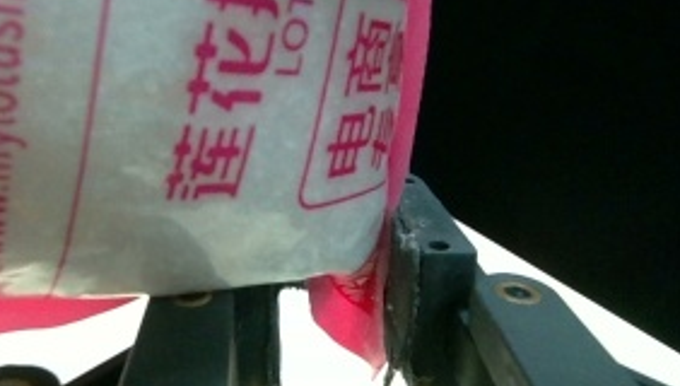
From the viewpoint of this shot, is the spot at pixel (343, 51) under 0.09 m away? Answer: yes
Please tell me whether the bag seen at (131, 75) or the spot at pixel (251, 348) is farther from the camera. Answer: I'd go with the spot at pixel (251, 348).
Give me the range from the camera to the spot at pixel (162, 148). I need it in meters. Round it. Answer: Looks like 0.06 m.
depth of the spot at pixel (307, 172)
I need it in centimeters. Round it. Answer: I'd estimate 7 cm.
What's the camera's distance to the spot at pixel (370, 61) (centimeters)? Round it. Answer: 6 cm.
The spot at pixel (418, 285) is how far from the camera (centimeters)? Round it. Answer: Estimated at 8 cm.
